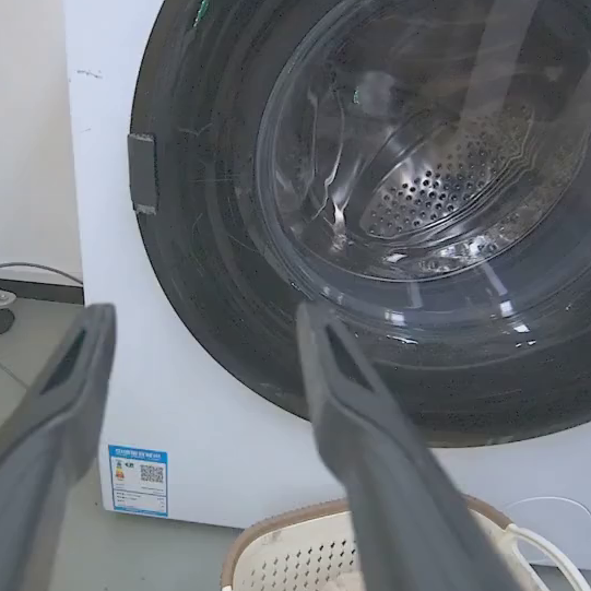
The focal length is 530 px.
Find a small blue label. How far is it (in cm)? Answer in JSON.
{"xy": [138, 468], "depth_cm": 60.1}
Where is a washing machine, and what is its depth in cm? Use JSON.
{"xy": [482, 123], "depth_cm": 43.9}
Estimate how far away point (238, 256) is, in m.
0.45
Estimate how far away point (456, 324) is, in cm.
48.3
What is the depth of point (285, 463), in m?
0.57
